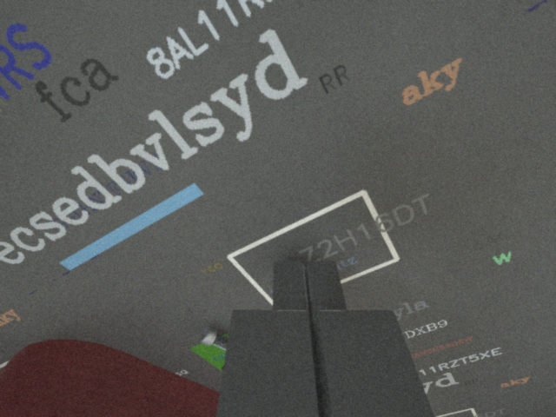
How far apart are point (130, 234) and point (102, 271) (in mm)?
25

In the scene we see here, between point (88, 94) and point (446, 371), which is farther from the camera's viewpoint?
point (446, 371)

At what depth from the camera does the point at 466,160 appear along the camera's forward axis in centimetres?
9.0

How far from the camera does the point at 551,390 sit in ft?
0.572

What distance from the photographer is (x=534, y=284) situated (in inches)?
4.79

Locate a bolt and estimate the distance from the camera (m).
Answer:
[213,338], 0.129 m

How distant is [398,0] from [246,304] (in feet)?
0.379

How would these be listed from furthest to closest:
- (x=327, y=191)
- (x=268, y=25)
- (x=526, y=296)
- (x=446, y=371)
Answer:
1. (x=446, y=371)
2. (x=526, y=296)
3. (x=327, y=191)
4. (x=268, y=25)

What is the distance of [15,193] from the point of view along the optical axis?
3.68 inches

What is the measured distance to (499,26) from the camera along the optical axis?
70 millimetres

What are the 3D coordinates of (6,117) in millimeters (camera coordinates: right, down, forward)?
(-76, -25, 80)

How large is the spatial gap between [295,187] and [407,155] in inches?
1.40

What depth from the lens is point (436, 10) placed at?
0.224 feet

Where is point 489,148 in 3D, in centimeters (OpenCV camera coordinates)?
(6.4, -1.8, 8.7)

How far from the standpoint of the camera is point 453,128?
84mm

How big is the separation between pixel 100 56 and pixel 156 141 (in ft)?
0.078

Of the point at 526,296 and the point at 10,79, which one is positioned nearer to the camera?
the point at 10,79

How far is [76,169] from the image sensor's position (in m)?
0.089
